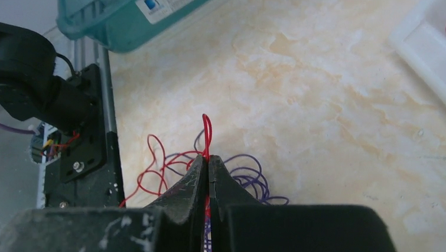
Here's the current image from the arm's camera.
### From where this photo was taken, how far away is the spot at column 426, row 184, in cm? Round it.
Roughly 20 centimetres

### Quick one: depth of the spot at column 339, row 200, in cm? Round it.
Roughly 21 centimetres

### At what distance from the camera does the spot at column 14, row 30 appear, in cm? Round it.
Roughly 27 centimetres

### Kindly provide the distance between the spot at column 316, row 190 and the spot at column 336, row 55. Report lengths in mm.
Roughly 146 millimetres

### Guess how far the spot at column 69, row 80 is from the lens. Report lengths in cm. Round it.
Roughly 42 centimetres

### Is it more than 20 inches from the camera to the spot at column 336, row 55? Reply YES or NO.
NO

